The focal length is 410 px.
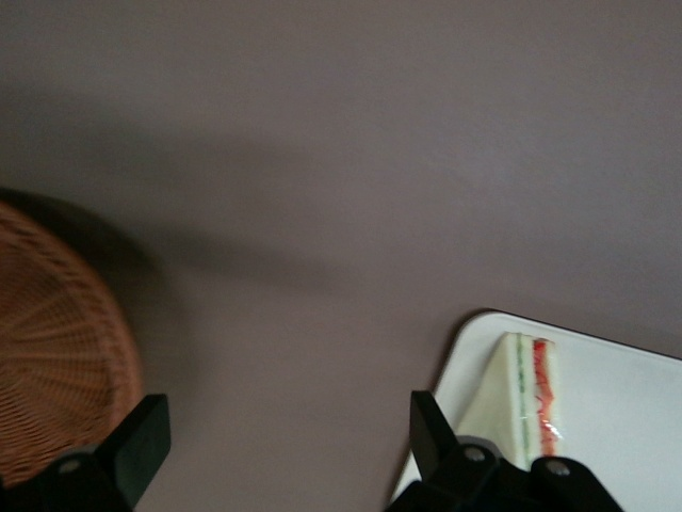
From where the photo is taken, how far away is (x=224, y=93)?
0.31 meters

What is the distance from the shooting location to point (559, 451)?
0.42m

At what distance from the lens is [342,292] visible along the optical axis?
1.187 ft

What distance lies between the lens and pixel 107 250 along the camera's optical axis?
1.114ft

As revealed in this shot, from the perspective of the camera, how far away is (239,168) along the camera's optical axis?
0.33 m

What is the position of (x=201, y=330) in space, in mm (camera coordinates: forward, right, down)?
(364, -125, 60)

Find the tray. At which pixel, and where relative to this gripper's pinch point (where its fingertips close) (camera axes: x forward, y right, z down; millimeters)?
(628, 417), offset (246, 296, 103)

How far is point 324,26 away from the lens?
0.30 m

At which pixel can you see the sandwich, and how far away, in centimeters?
[521, 395], 36.0 centimeters

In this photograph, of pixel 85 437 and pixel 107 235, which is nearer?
pixel 107 235

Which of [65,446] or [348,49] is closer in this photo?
[348,49]

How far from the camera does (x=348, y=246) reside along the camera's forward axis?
351 millimetres

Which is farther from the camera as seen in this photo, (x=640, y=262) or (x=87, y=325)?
(x=640, y=262)

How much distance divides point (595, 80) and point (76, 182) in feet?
1.37

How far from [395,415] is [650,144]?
0.32m

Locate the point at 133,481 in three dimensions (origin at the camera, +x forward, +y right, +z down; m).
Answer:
(0.118, -0.060, 0.063)

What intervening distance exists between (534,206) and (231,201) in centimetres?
25.3

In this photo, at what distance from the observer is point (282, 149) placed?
0.33 meters

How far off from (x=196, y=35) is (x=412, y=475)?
43.3 centimetres
